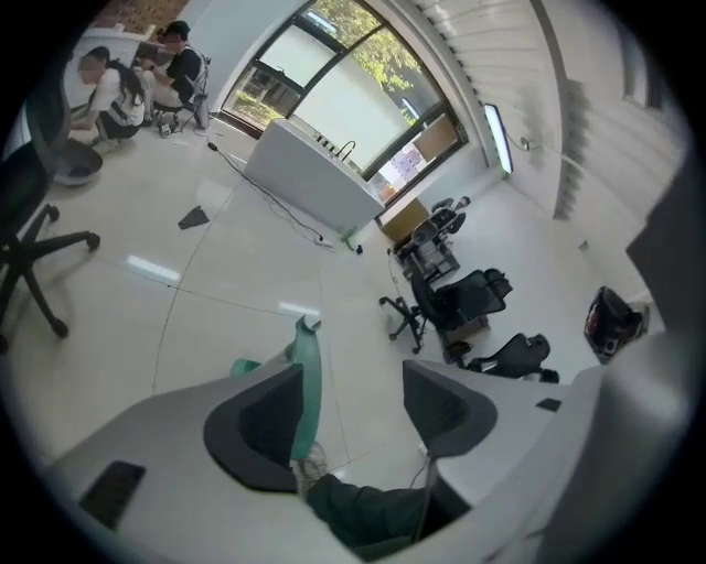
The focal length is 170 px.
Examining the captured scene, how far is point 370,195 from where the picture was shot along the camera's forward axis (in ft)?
8.572

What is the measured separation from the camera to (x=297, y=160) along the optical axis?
1995 mm

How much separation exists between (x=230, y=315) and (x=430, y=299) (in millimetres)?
2378

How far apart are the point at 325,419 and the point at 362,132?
18.157ft

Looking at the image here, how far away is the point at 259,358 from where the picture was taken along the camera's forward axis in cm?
103.0

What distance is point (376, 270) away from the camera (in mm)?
3287

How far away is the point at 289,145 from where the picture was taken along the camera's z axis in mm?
1822

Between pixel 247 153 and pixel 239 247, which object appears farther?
pixel 247 153

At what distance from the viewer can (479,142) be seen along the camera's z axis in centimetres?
353.2

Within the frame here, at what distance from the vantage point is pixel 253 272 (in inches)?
54.63

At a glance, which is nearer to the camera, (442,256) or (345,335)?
(345,335)

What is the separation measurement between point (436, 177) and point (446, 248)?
2301 millimetres

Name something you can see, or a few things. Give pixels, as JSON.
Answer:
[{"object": "upright green handle", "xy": [307, 376]}]

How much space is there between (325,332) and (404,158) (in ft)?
16.874

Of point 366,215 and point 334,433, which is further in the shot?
point 366,215

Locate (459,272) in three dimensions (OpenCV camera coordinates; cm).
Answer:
(301.4, -18.5, 450.1)

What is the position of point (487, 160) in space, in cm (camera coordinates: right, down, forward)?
(420.7, -387.4, 391.8)

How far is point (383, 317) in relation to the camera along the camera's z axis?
2.463 metres
